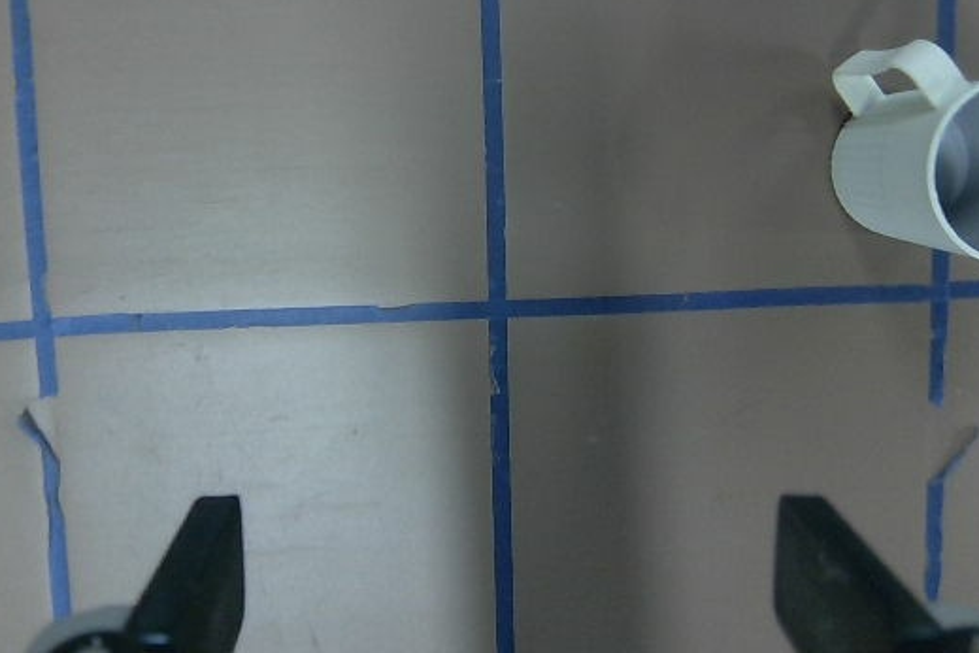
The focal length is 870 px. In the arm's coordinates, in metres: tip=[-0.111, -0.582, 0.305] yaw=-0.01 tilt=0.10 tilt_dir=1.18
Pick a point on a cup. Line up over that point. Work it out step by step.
Cup: at (917, 161)
Spot straight below the gripper: (443, 299)
Error right in the image ~ 0.205 m
Error up in the image ~ 0.068 m
Image right, in the arm's axes = (cos(yaw), sin(yaw)) = (cos(-0.01), sin(-0.01)) = (1.000, -0.010)
Image up, in the arm's axes = (-sin(yaw), cos(yaw)) = (0.010, 1.000)
Move = error right * image right + error up * image up = 0.205 * (1.000, -0.010) + 0.068 * (0.010, 1.000) = (0.206, 0.066) m
Goal = tip + move = (-0.111, -0.582) + (0.206, 0.066) = (0.095, -0.516) m
Distance to move = sqrt(0.206**2 + 0.066**2) = 0.216 m
Lined up to begin with (within 0.02 m)? 0.216 >= 0.02, so no
